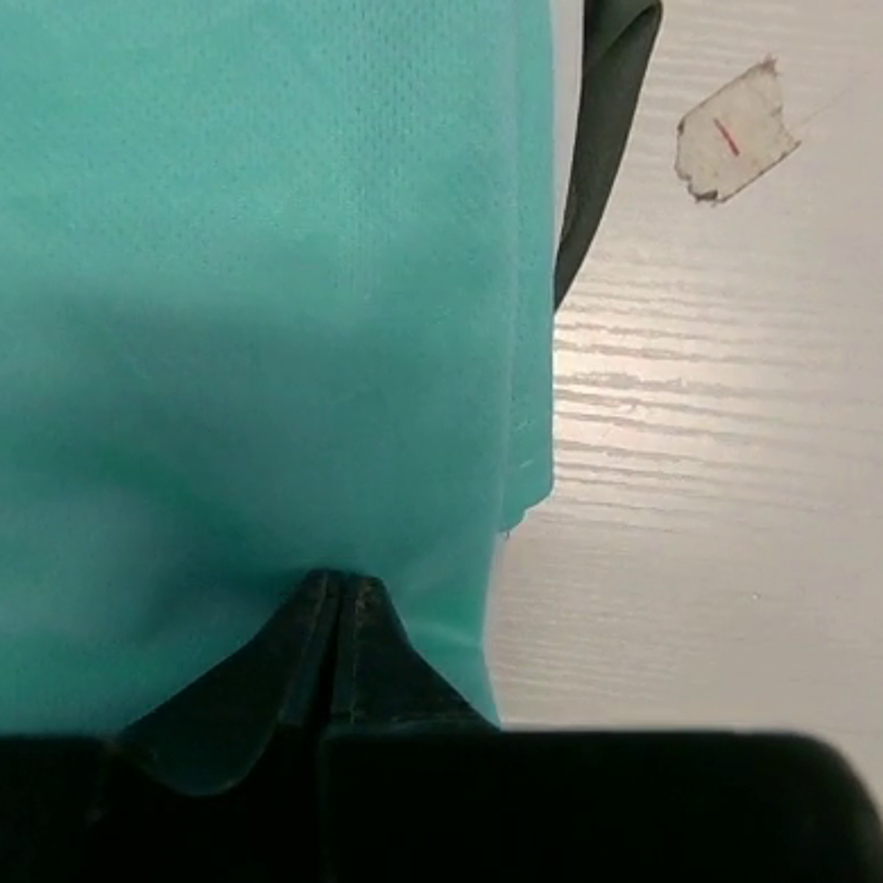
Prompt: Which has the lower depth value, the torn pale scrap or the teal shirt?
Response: the teal shirt

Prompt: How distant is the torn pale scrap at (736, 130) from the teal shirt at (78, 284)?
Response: 143mm

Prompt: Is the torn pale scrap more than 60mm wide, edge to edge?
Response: no

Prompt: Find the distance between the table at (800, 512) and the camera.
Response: 202mm

